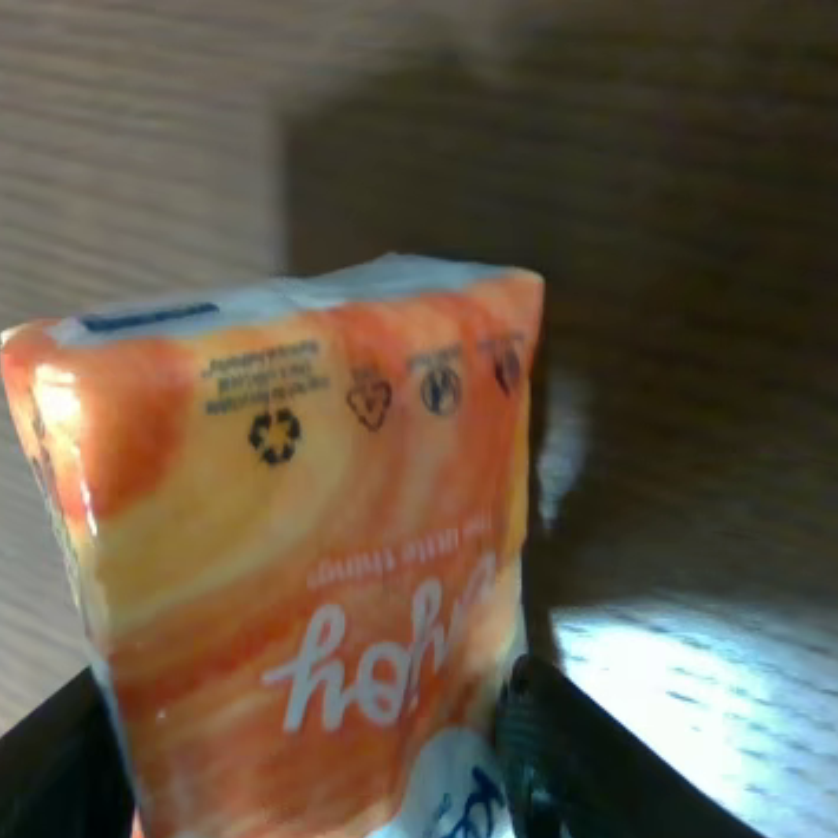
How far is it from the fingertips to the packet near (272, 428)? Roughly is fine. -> 4 cm
